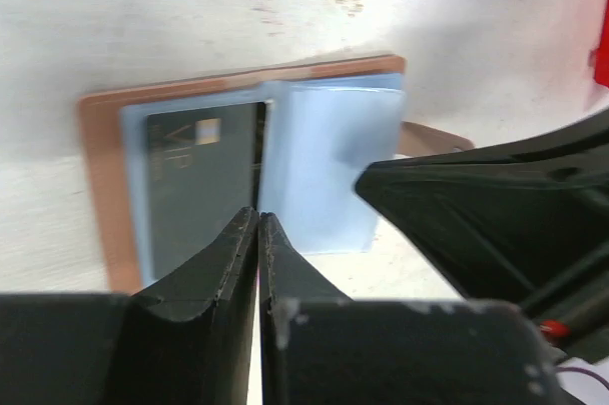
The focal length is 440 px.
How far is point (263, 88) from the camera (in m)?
0.194
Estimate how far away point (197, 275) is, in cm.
8.7
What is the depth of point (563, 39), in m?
0.298
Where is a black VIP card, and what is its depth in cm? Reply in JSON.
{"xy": [199, 140], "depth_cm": 18.2}
